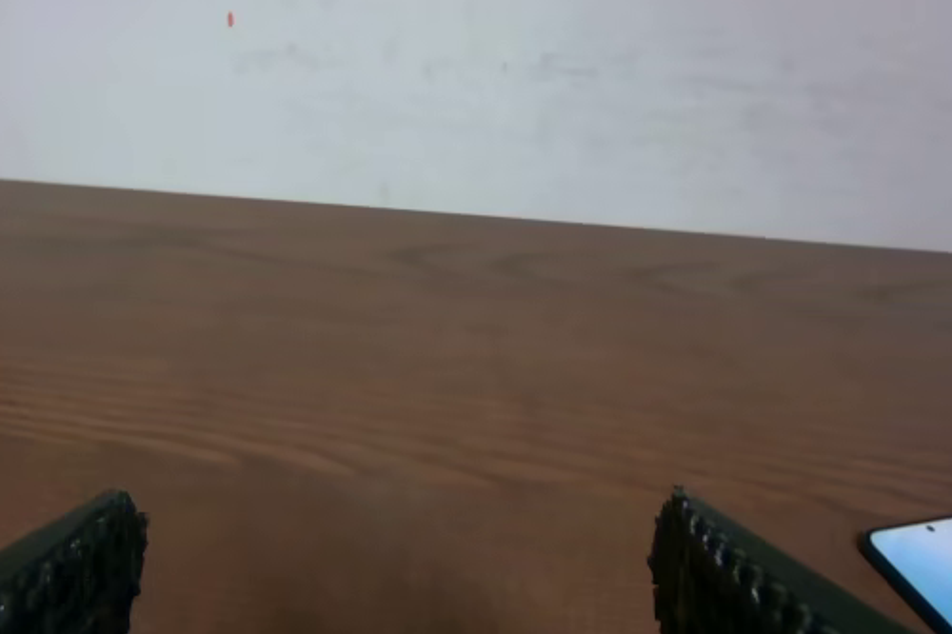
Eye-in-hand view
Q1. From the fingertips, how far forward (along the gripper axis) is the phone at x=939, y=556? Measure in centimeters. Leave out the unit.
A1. 13.2

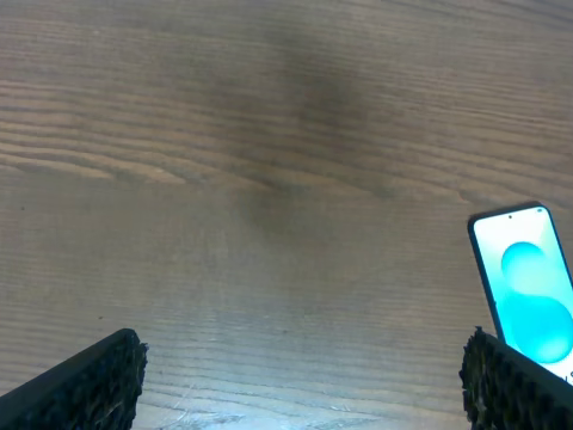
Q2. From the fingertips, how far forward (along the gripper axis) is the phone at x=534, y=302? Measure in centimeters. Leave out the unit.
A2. 18.7

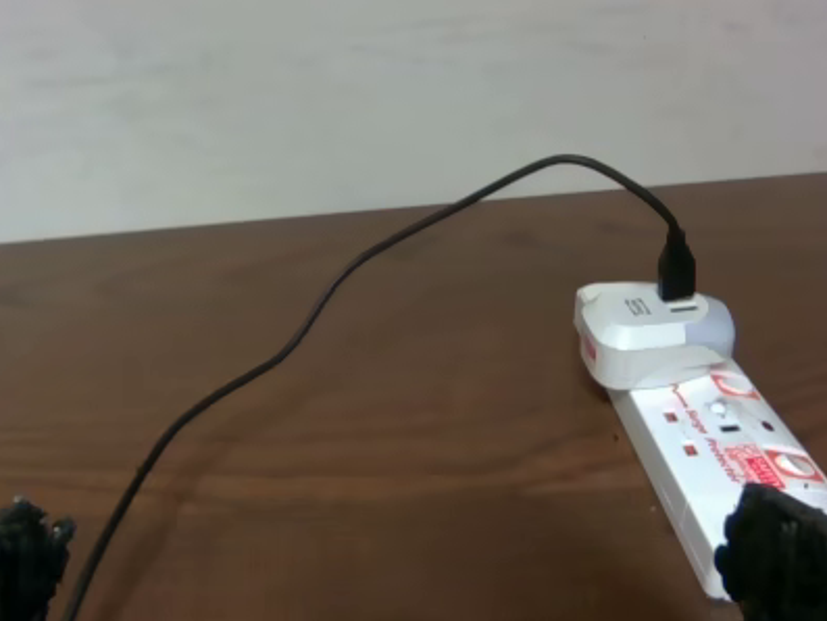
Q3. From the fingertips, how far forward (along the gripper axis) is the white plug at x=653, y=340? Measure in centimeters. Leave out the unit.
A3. 21.4

